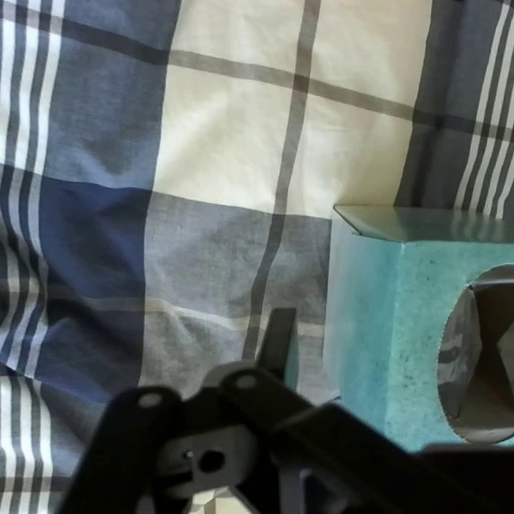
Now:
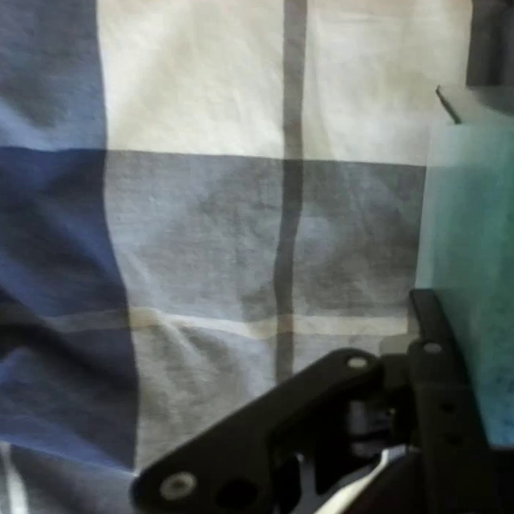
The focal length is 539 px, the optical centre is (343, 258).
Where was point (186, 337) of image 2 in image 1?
[182, 323]
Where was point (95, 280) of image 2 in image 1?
[126, 276]
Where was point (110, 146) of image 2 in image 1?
[155, 189]
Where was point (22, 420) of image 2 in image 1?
[59, 368]
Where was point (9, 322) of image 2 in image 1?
[59, 298]
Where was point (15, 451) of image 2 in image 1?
[44, 389]
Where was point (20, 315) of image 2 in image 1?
[69, 294]
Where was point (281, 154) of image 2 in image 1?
[271, 210]
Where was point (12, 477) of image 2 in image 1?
[42, 408]
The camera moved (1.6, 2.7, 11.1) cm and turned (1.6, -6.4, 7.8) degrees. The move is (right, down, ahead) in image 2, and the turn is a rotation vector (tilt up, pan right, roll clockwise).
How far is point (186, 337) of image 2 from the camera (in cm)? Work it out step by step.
In image 1: (182, 323)
Lens distortion: small
With the camera's turn undone = (182, 323) rotated by (-1.6, 6.4, -7.8) degrees = (256, 353)
Parallax in x = 256 - 186 = 70 px
Pixels from centre = 256 - 343 = -87 px
Depth = (focal length * move right - pixels from centre * move ahead) / parallax = (539 * 1.6 - (-87) * 11.1) / 70 = (862.4 - (-965.7)) / 70 = 1828.1 / 70 = 26.1 cm
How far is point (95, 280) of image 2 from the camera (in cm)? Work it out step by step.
In image 1: (126, 276)
Lens distortion: small
With the camera's turn undone = (126, 276) rotated by (-1.6, 6.4, -7.8) degrees = (198, 314)
Parallax in x = 198 - 95 = 103 px
Pixels from centre = 198 - 343 = -145 px
Depth = (focal length * move right - pixels from centre * move ahead) / parallax = (539 * 1.6 - (-145) * 11.1) / 103 = (862.4 - (-1609.5)) / 103 = 2471.9 / 103 = 24.0 cm
